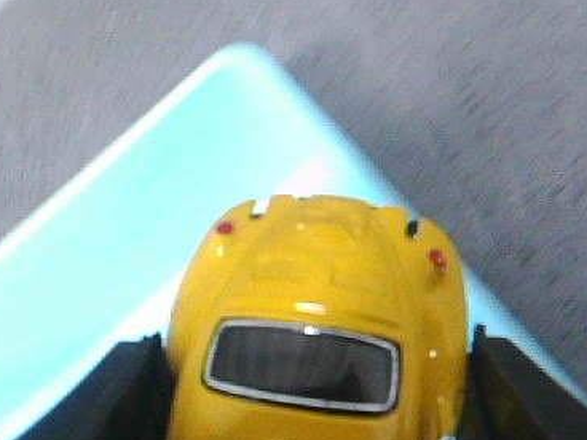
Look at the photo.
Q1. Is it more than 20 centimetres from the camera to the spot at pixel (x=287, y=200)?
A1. no

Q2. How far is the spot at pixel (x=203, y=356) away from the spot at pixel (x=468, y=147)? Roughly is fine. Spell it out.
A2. twenty-five centimetres

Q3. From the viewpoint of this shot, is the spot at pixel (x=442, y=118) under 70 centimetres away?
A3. yes

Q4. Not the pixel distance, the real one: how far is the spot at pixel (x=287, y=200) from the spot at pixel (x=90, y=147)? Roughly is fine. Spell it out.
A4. twenty-nine centimetres

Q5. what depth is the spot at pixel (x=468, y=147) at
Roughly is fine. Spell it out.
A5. thirty-three centimetres

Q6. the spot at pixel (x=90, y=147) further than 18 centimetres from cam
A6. yes

